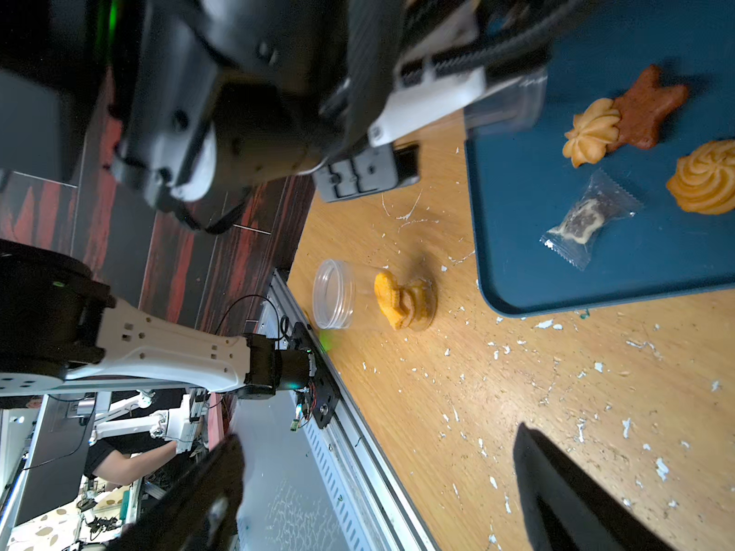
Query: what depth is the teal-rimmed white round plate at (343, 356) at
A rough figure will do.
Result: I don't see the teal-rimmed white round plate anywhere in the frame.
